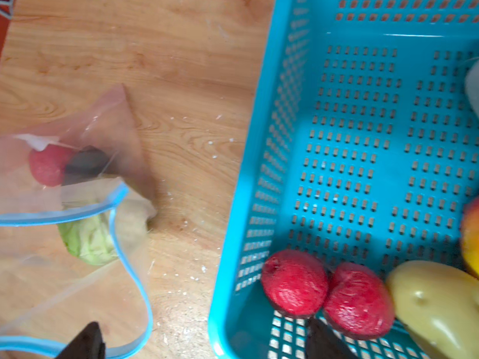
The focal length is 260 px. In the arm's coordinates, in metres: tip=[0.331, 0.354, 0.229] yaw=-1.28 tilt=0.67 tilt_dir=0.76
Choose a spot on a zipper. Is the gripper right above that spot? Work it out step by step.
Zipper: at (141, 282)
Spot straight below the gripper: (258, 264)
Gap right in the image ~ -0.151 m
Gap up in the image ~ -0.033 m
Image right, in the arm's axes = (cos(yaw), sin(yaw)) = (cos(-1.28), sin(-1.28)) = (0.287, -0.958)
Image up, in the arm's axes = (-sin(yaw), cos(yaw)) = (0.958, 0.287)
Move = gap right * image right + gap up * image up = -0.151 * (0.287, -0.958) + (-0.033) * (0.958, 0.287) = (-0.075, 0.135) m
Goal = tip + move = (0.331, 0.354) + (-0.075, 0.135) = (0.256, 0.489) m
Length of the move = sqrt((-0.075)**2 + 0.135**2) = 0.154 m
Lined up (within 0.02 m)? 0.154 >= 0.02, so no
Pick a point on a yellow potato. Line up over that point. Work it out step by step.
Yellow potato: at (455, 322)
Spot straight below the gripper: (258, 264)
Gap right in the image ~ 0.146 m
Gap up in the image ~ -0.034 m
Image right, in the arm's axes = (cos(yaw), sin(yaw)) = (cos(-1.28), sin(-1.28)) = (0.287, -0.958)
Image up, in the arm's axes = (-sin(yaw), cos(yaw)) = (0.958, 0.287)
Move = gap right * image right + gap up * image up = 0.146 * (0.287, -0.958) + (-0.034) * (0.958, 0.287) = (0.009, -0.150) m
Goal = tip + move = (0.331, 0.354) + (0.009, -0.150) = (0.340, 0.204) m
Length of the move = sqrt(0.009**2 + (-0.150)**2) = 0.150 m
Lined up already (within 0.02 m)? 0.150 >= 0.02, so no
